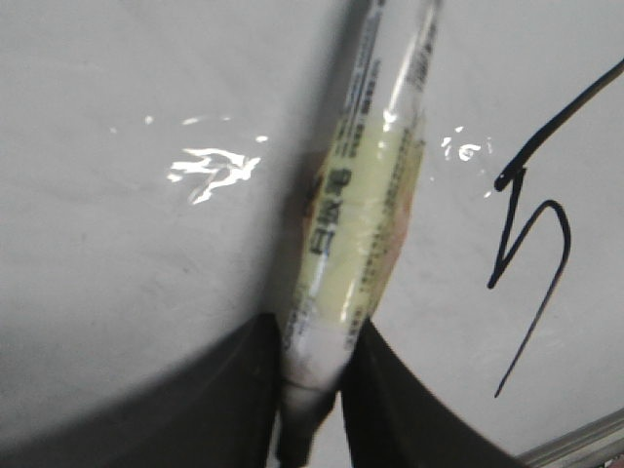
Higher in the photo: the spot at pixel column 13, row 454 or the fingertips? the fingertips
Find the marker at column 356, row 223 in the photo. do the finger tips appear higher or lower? lower
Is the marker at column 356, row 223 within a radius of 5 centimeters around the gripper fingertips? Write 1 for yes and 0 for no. 1
